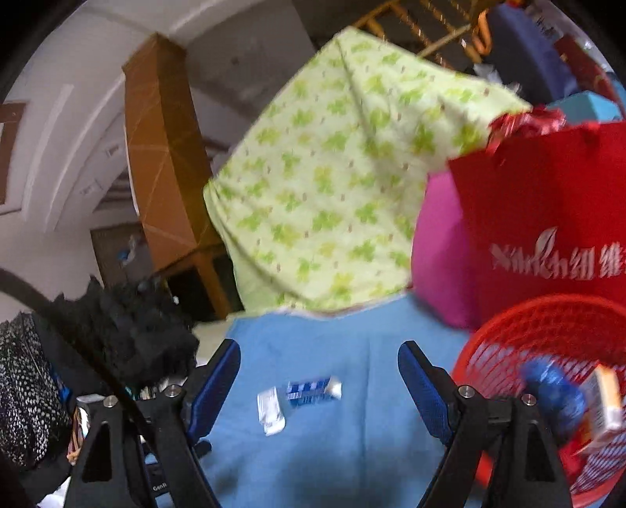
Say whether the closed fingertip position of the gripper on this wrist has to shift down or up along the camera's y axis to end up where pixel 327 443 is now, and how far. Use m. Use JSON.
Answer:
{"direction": "down", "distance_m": 0.209}

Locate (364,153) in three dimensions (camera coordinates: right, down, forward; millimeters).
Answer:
(204, -533, 940)

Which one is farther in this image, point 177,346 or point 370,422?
point 177,346

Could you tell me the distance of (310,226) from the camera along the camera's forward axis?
1.053 meters

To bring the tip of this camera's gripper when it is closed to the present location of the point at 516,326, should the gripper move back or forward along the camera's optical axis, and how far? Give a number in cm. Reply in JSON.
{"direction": "forward", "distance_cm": 6.2}

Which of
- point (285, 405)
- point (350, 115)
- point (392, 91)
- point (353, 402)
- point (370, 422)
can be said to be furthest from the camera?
point (350, 115)

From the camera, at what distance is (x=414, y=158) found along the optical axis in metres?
0.671

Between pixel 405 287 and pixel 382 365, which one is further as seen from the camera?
pixel 405 287

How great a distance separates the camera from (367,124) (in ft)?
2.672

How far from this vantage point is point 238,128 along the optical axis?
310.5 centimetres

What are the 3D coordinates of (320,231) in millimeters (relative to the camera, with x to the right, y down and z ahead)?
(13, -196, 1046)

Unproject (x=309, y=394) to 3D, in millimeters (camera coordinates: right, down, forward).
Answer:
(-12, 196, 363)

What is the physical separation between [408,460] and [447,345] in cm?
25.1

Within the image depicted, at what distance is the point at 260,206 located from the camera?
1.096 metres

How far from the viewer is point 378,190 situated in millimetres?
951

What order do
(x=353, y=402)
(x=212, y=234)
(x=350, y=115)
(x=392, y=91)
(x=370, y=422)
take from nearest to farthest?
(x=370, y=422)
(x=353, y=402)
(x=392, y=91)
(x=350, y=115)
(x=212, y=234)

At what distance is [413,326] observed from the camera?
0.528 meters

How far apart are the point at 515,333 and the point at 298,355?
0.526m

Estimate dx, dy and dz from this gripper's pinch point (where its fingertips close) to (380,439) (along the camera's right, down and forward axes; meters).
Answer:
(0.085, 0.184, 0.133)

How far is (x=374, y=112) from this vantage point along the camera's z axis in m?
0.727

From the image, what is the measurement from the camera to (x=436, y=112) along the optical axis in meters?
0.505

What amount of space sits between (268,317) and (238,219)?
0.569 meters

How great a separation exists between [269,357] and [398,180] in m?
0.733

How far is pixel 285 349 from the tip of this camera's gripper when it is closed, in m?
0.586

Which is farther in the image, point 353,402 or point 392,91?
point 392,91

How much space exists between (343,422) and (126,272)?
469.7 cm

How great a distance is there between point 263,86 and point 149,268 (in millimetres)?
3563
